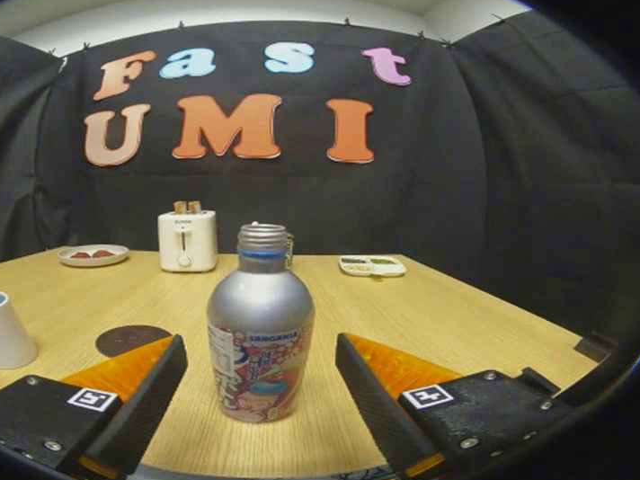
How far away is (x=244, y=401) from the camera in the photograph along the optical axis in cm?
18.2

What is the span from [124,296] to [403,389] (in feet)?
1.783

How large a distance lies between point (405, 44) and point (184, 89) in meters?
0.928

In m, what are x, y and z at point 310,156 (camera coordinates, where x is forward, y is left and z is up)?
(0.926, 0.023, 0.314)

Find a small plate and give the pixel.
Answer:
(93, 256)

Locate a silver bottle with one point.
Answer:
[261,326]

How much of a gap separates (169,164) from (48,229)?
65.0cm

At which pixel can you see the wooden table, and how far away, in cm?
(459, 317), 42.9 cm

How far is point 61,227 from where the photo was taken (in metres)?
0.842

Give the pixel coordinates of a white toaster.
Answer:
[186, 240]

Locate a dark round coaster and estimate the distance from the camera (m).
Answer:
(128, 340), 0.296 m

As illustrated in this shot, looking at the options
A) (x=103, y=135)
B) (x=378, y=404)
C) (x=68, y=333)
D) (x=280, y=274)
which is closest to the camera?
(x=378, y=404)

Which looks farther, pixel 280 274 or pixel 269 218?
pixel 269 218

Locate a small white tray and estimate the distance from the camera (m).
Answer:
[373,265], 0.748 m

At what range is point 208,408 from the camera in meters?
0.204

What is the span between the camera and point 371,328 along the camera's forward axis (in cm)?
41.0

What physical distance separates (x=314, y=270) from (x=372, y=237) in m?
0.317

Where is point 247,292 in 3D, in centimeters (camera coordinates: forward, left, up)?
(17.0, 4.3, -3.7)

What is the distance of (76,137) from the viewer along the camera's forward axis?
80.7 centimetres

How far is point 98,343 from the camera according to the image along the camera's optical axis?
0.266 metres

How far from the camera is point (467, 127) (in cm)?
94.6

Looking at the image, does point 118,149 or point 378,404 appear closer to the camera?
point 378,404

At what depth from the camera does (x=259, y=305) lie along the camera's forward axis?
166 mm
